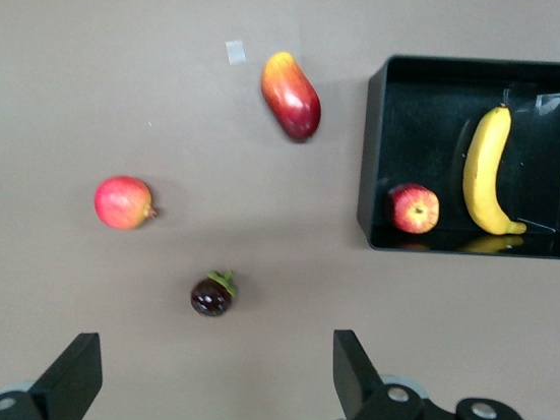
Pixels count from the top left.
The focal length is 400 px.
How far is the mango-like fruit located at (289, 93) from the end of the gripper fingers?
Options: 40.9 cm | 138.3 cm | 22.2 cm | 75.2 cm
40.9 cm
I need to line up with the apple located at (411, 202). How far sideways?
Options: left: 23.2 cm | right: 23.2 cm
right: 23.2 cm
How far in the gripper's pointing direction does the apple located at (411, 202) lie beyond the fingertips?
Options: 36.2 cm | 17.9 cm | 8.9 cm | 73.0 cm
36.2 cm
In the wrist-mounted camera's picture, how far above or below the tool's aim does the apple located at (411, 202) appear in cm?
up: 1.6 cm
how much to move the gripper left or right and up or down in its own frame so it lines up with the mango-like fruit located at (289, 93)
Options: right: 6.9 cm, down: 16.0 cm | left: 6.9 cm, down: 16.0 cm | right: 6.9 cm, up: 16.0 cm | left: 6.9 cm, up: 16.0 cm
right: 6.9 cm, up: 16.0 cm
